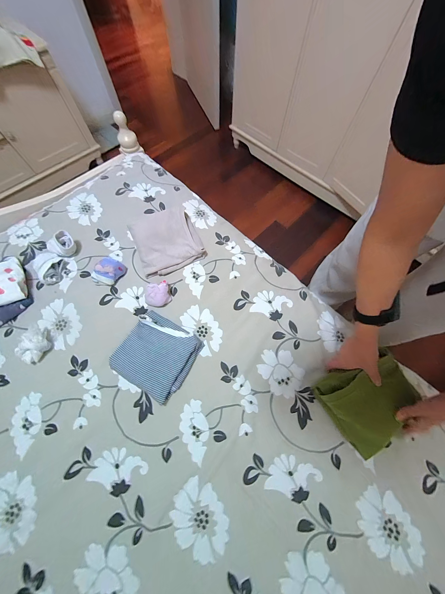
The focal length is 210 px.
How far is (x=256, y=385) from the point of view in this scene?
1.768ft

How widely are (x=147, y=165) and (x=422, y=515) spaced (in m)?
1.283

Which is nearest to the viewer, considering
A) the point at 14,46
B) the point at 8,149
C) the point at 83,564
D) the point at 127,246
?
the point at 83,564

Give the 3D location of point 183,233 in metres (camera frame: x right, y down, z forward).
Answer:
(-0.123, -0.201, 0.660)

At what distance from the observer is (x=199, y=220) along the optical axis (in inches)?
28.36

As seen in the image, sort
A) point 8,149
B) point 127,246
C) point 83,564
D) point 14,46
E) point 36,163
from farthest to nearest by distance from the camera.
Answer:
point 36,163 → point 8,149 → point 14,46 → point 127,246 → point 83,564

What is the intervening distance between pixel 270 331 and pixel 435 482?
0.476 m

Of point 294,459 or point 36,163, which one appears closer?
point 294,459

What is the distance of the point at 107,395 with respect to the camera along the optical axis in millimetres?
528

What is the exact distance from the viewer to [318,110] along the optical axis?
3.658 ft

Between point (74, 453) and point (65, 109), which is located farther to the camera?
point (65, 109)

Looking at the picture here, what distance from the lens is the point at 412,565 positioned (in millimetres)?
414

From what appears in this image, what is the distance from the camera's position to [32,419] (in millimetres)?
501

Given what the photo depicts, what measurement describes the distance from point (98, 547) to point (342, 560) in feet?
1.622

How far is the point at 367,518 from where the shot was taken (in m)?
0.441

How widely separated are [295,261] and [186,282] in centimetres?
87.7

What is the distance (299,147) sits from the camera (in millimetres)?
1292

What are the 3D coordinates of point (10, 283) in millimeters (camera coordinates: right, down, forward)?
(-577, -36, 561)

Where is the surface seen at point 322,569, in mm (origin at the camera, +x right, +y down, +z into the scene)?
(203, 550, 417)

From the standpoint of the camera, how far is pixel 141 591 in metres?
0.402

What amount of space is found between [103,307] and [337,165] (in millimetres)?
1490

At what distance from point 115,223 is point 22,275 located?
0.302 metres

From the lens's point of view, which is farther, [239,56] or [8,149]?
[239,56]
